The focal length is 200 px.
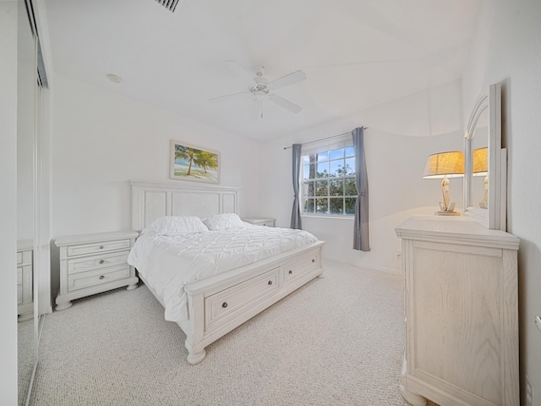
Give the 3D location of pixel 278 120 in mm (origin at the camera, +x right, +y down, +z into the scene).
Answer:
(148, -1560, 3740)

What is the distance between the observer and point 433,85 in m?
2.64

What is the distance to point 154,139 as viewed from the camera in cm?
325

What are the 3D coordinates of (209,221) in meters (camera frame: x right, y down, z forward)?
(-1.05, 0.31, 3.48)

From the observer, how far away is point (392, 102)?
305 cm

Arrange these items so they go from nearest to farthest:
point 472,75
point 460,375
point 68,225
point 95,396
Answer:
1. point 460,375
2. point 95,396
3. point 472,75
4. point 68,225

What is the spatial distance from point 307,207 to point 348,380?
126 inches

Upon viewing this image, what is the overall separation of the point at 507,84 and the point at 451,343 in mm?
1451

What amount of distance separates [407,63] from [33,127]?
3.41 m

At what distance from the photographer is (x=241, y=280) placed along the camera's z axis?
1.78 m

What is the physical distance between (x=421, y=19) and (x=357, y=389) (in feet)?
9.38

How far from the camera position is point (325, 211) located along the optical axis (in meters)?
4.01

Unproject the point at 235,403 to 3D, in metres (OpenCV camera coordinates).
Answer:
(-0.20, 1.15, 1.15)

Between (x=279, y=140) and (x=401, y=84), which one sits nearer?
(x=401, y=84)

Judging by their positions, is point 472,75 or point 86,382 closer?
point 86,382

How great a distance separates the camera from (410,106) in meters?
2.90

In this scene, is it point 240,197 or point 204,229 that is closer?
point 204,229

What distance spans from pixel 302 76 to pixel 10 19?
183 cm

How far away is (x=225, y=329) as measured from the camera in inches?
64.3

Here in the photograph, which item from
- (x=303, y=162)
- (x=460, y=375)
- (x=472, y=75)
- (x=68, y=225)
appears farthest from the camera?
(x=303, y=162)

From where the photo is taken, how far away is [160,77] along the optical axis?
2.51 meters

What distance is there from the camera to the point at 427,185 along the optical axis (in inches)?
109

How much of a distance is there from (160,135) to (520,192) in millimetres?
3991
